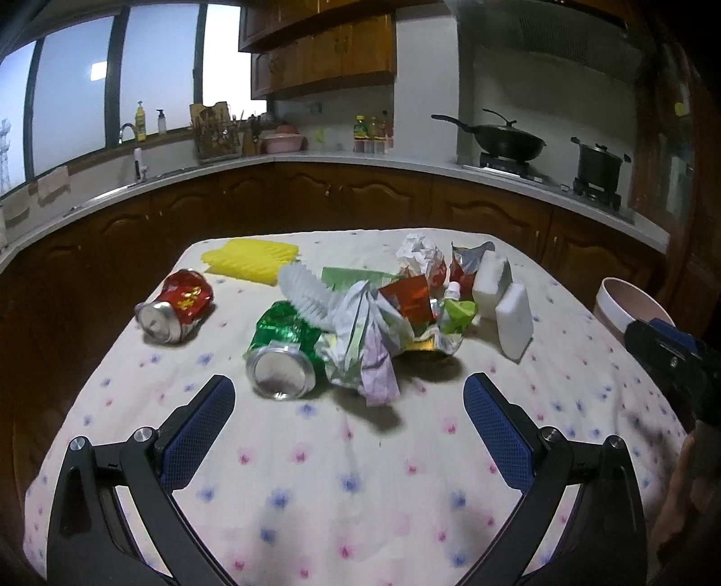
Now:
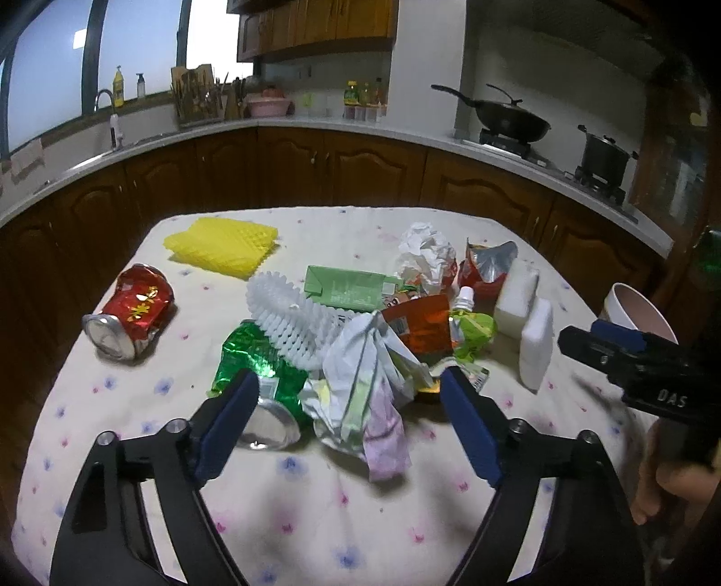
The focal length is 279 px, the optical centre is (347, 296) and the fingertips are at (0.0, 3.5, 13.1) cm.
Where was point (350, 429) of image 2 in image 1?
[350, 359]
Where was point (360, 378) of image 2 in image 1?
[357, 323]
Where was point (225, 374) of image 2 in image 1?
[257, 345]
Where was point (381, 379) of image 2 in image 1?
[372, 323]
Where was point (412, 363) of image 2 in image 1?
[396, 317]
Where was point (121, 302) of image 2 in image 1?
[168, 297]
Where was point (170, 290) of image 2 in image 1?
[210, 290]
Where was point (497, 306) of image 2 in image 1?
[473, 289]
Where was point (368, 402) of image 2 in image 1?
[363, 339]
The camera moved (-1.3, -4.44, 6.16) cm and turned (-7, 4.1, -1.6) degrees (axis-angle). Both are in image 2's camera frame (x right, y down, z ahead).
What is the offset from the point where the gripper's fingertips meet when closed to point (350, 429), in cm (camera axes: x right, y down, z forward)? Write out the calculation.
In image 1: (350, 359)
Lens distortion: too large to triangulate
Depth ≈ 12.2 cm
Right of the camera ≈ 0.2 cm
Down from the camera ≈ 6.3 cm
From the fingertips = (right, down, depth) - fingertips = (0.2, 6.3, 12.2) - (0.0, 3.5, 13.1) = (0.2, 2.8, -0.9) cm
Is that point where the fingertips would close? no
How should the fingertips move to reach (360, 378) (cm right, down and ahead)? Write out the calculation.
In image 1: (357, 323)
Lens distortion: small
With the camera's turn undone = (357, 323) rotated by (7, -4.1, 1.6) degrees = (337, 289)
Shift in y = 289 - 378 = -89 px
Pixels from centre = 289 - 296 = -7 px
Depth = (focal length * move down - pixels from centre * move ahead) / shift = (279 * (-4.44) - (-7) * 6.16) / (-89) = (-1238.76 - (-43.12)) / (-89) = -1195.64 / (-89) = 13.4 cm
Right of the camera = (x - centre x) * depth / focal length = (360 - 347) * 13.4 / 279 = 0.6 cm
Down from the camera = (y - centre y) * depth / focal length = (378 - 296) * 13.4 / 279 = 3.9 cm
From the fingertips = (right, down, depth) - fingertips = (0.6, 3.9, 13.4) - (0.0, 3.5, 13.1) = (0.6, 0.4, 0.3) cm
Is that point where the fingertips would close? yes
